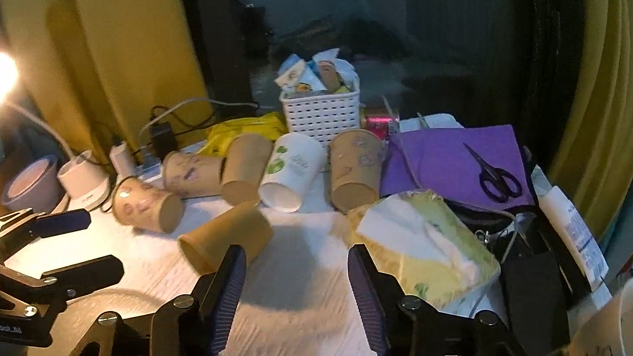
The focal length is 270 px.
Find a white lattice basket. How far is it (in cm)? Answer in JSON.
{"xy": [320, 118], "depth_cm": 34.0}
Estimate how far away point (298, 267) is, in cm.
26.2
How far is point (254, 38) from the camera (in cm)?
42.0
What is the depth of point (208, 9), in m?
0.353
